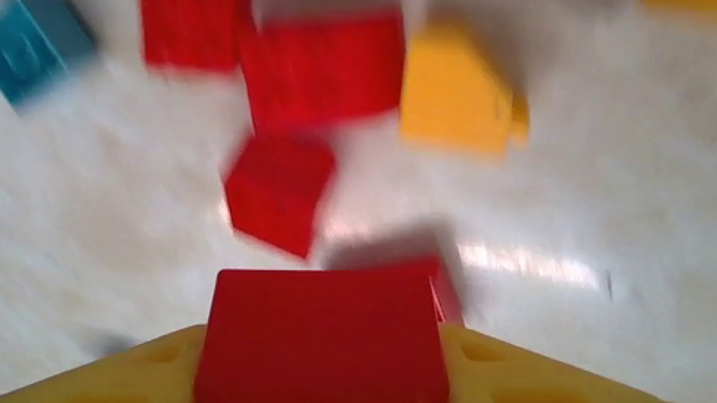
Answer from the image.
Reading the photo row by row from the top, which of the red lego at (320, 380) or the red two-stud brick at (281, 173) would you reach first? -> the red two-stud brick
Suppose a haze effect is added that grows stronger toward the bottom of the picture; which of the red lego at (320, 380) or the red two-stud brick at (281, 173) looks hazier? -> the red lego
